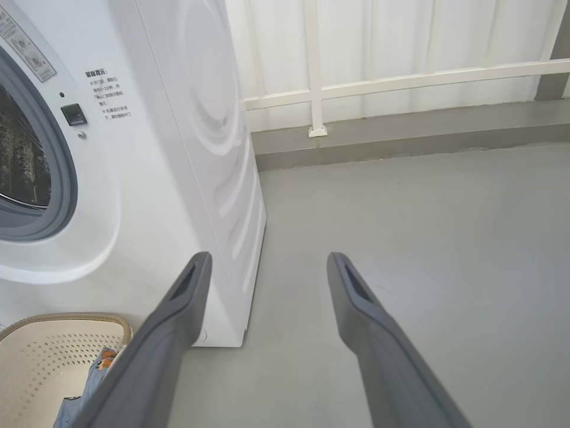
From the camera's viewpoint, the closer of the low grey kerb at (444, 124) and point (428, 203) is point (428, 203).
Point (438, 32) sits 100.9 centimetres from the camera.
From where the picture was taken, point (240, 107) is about 61.8 centimetres away.
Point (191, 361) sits 53.5 centimetres from the camera.
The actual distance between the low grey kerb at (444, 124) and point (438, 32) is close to 30.7 centimetres.
